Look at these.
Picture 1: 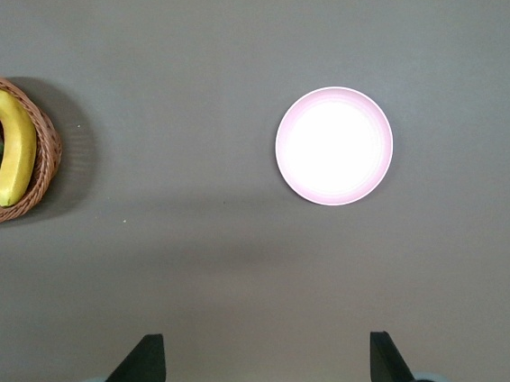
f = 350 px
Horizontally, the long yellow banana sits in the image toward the left.
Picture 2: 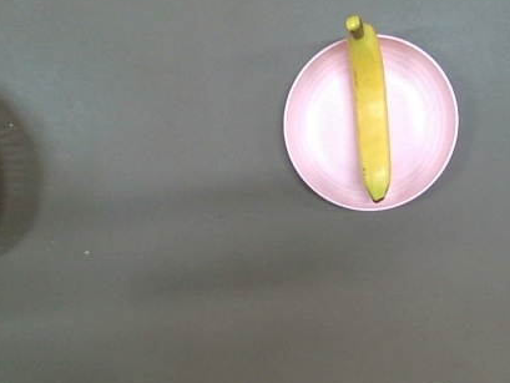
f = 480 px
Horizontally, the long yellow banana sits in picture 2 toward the right.
